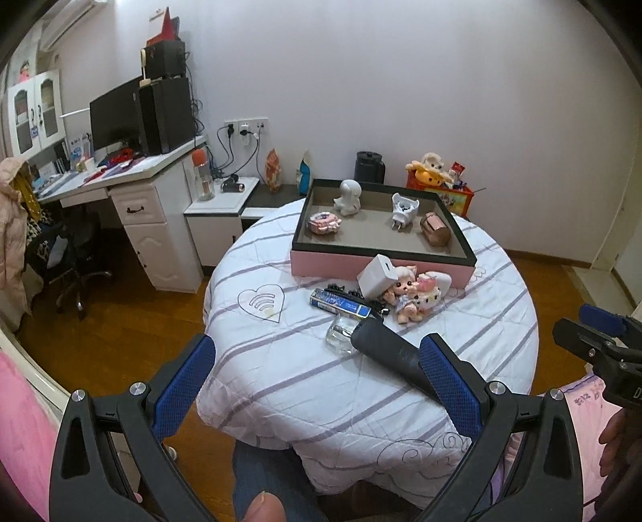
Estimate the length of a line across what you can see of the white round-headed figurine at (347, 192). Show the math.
Actual span ≈ 7.4 cm
Endpoints: (346, 216), (348, 179)
Span in pixels = √((348 − 346)² + (216 − 179)²) = 37 px
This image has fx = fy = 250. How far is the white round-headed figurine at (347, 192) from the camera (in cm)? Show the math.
Distance from the camera = focal length × actual span ÷ span in pixels = 250 × 7.4 ÷ 37 = 50.0 cm
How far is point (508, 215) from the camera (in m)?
1.34
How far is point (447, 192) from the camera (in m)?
1.07
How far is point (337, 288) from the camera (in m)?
0.34
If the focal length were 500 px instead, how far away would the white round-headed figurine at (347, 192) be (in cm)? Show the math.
Distance from the camera = focal length × actual span ÷ span in pixels = 500 × 7.4 ÷ 37 = 100.0 cm
